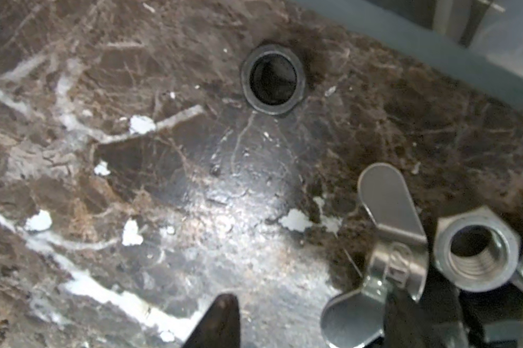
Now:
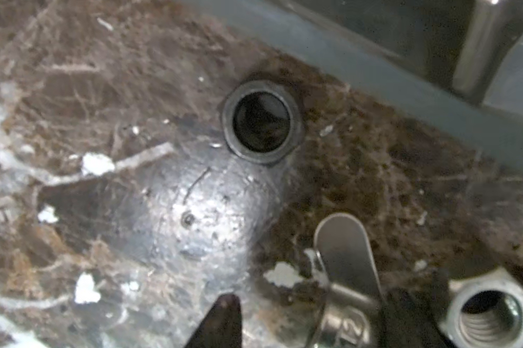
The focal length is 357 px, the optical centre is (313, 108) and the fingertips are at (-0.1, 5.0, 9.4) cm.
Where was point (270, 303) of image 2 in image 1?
[285, 245]
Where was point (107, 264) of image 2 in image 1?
[149, 210]
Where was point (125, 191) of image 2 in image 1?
[164, 147]
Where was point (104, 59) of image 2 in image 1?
[148, 37]
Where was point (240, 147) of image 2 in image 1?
[256, 101]
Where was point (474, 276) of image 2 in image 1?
[460, 213]
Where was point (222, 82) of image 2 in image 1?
[242, 52]
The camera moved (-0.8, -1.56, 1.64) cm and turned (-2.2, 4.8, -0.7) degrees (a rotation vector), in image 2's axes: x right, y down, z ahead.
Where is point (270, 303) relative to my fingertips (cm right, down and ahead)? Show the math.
In image 1: (285, 245)
Lens distortion: small
Without the rotation = (285, 245) rotated by (2.2, -4.8, 0.7) degrees = (254, 230)
Shift in y = 230 − 303 = -73 px
Pixels from centre = 230 − 108 = 122 px
Depth = (focal length × move down − pixels from centre × move ahead) ÷ shift = (357 × (-1.56) − 122 × 1.64) ÷ (-73) = (-556.92 − 200.08) ÷ (-73) = -757 ÷ (-73) = 10.4 cm
Right of the camera ≈ -1.3 cm
Down from the camera ≈ 5.3 cm
Offset = (right, down, depth) − fingertips = (-1.3, 5.3, 10.4) − (-0.1, 5.0, 9.4) = (-1.2, 0.3, 1.0) cm
Between the fingers? maybe
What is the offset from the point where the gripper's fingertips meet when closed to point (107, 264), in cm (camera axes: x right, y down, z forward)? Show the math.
In image 1: (149, 210)
Lens distortion: small
Without the rotation = (149, 210) rotated by (2.2, -4.8, 0.7) degrees = (112, 197)
Shift in y = 197 − 264 = -67 px
Pixels from centre = 197 − 108 = 89 px
Depth = (focal length × move down − pixels from centre × move ahead) ÷ shift = (357 × (-1.56) − 89 × 1.64) ÷ (-67) = (-556.92 − 145.96) ÷ (-67) = -702.88 ÷ (-67) = 10.5 cm
Right of the camera ≈ -6.1 cm
Down from the camera ≈ 4.3 cm
Offset = (right, down, depth) − fingertips = (-6.1, 4.3, 10.5) − (-0.1, 5.0, 9.4) = (-6.0, -0.7, 1.1) cm
Between the fingers? no
